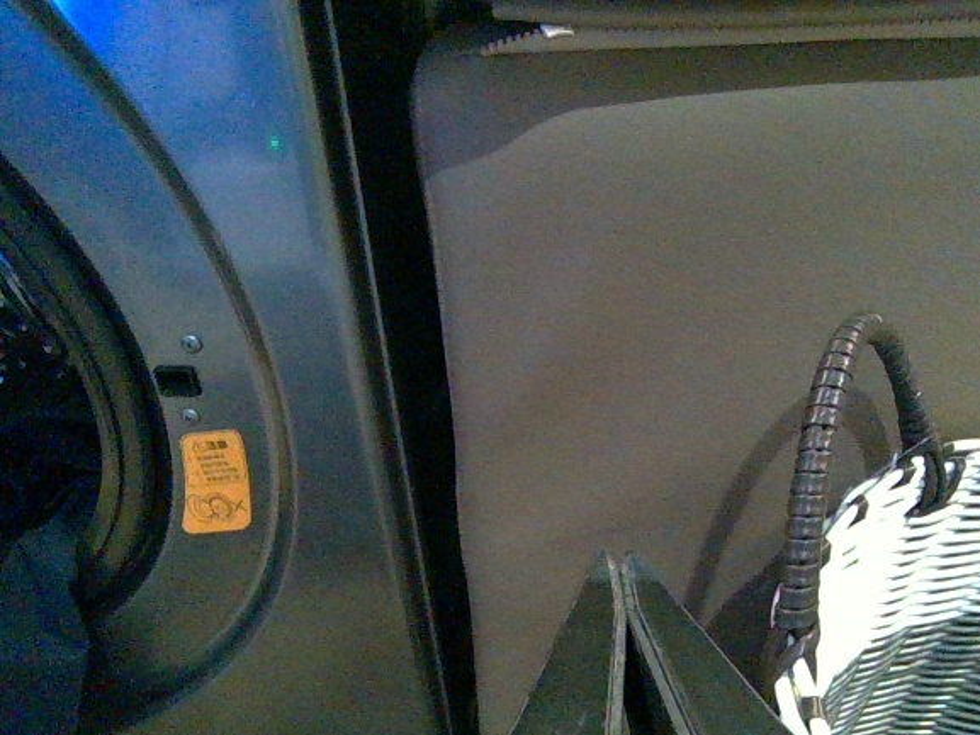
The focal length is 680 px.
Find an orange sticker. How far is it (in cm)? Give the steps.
Position in the image: (214, 484)
Edges: (185, 483), (251, 481)
Span in the image = √((251 − 185)² + (483 − 481)²) = 66 px
Physical span ≈ 3.6 cm
Depth = focal length × physical span / span in the image = 680 × 3.6 / 66 = 37.1 cm
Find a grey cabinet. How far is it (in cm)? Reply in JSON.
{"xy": [714, 306], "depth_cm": 29.9}
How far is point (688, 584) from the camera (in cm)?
38.2
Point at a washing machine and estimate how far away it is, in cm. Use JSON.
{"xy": [206, 340], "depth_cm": 30.3}
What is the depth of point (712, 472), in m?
0.34
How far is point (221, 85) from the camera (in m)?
0.24
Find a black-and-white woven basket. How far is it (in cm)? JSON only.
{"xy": [968, 613], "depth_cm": 38.6}
